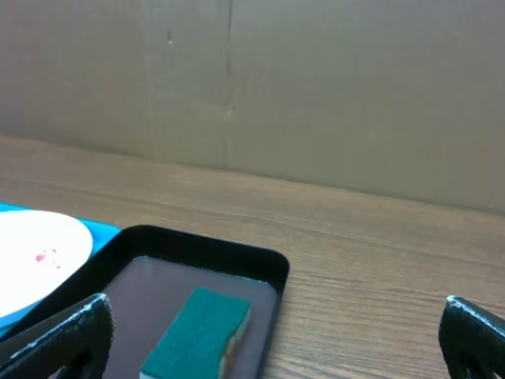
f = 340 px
Operator: gripper to the dark tray at pixel x=204, y=254: go left or go right? Return JSON.
Robot: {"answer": "left"}
Operator: Would a 4 inches advance of the TCP along its approach vector fall short of the dark tray at pixel x=204, y=254? Return JSON.
Robot: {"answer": true}
